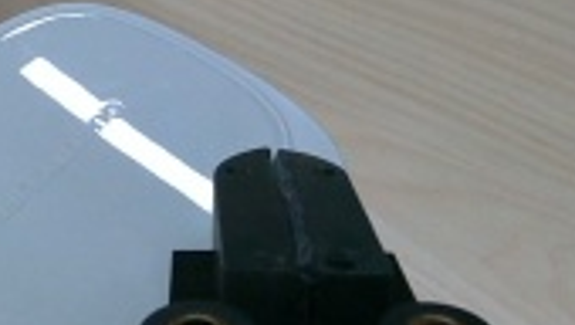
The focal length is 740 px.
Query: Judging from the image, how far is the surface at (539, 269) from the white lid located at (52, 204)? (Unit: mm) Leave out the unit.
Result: 184
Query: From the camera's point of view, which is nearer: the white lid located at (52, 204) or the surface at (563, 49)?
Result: white lid located at (52, 204)
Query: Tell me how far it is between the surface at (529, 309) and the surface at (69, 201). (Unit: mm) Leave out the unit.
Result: 173
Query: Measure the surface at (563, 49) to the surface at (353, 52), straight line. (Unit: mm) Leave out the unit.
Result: 86
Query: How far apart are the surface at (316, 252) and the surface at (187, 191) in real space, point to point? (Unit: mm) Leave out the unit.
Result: 44
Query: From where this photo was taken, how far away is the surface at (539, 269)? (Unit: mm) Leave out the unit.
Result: 250
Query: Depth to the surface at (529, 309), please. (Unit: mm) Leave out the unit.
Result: 241
